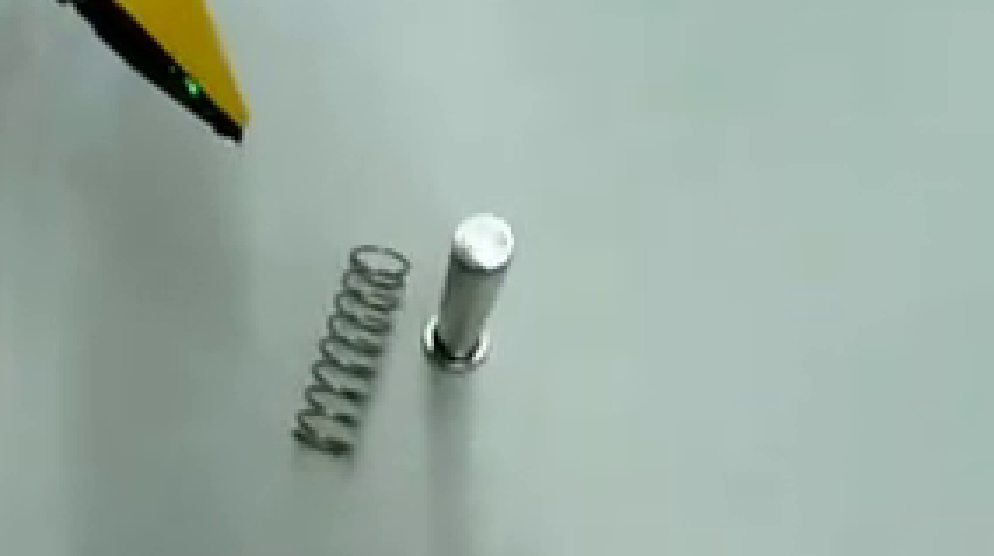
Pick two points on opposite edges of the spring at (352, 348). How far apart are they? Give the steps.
Physical size ≈ 5.6 cm
Edge pixels: (318, 451), (386, 248)
Size in pixels = √((386 - 318)² + (451 - 248)²) = 214 px
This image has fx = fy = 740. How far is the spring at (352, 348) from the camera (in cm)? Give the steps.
Distance = focal length × physical size / size in pixels = 740 × 5.6 / 214 = 19.4 cm
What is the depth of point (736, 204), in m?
0.215
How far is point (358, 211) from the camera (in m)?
0.201
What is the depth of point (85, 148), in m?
0.202
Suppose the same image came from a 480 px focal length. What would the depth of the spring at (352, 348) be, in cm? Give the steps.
Distance = focal length × physical size / size in pixels = 480 × 5.6 / 214 = 12.6 cm
